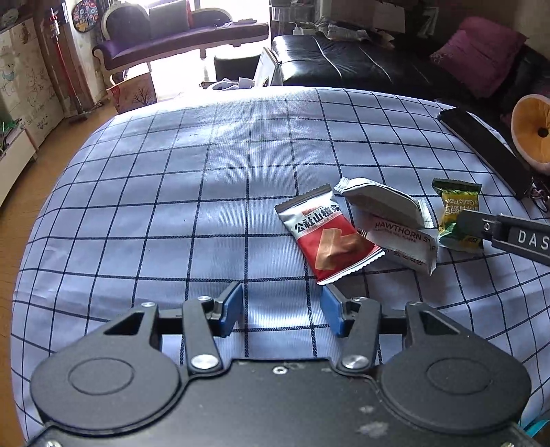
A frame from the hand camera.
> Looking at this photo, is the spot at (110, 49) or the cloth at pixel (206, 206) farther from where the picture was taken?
The spot at (110, 49).
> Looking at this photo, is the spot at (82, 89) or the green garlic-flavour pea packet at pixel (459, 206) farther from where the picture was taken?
The spot at (82, 89).
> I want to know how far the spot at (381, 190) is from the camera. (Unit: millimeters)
About 180 mm.
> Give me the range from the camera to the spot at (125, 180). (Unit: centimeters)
About 22.2 cm.
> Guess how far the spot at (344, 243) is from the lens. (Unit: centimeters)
About 17.0 cm.
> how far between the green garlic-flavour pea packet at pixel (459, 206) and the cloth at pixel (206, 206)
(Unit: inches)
About 8.3 in.
